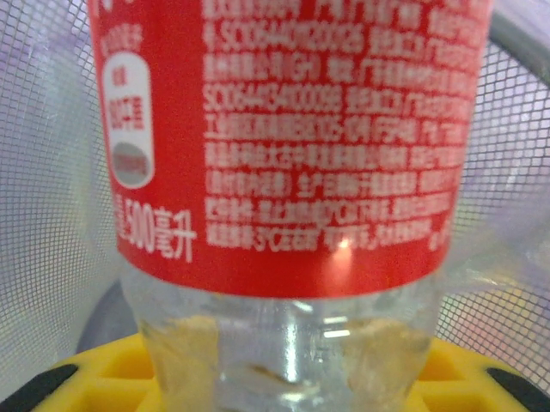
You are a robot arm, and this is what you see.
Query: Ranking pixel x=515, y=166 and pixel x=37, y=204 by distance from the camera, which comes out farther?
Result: Pixel x=37, y=204
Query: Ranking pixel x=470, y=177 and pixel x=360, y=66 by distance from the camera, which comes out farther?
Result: Pixel x=470, y=177
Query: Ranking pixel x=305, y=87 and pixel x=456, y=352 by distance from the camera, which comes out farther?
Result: Pixel x=456, y=352
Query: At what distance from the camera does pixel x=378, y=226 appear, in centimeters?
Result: Approx. 5.4 cm
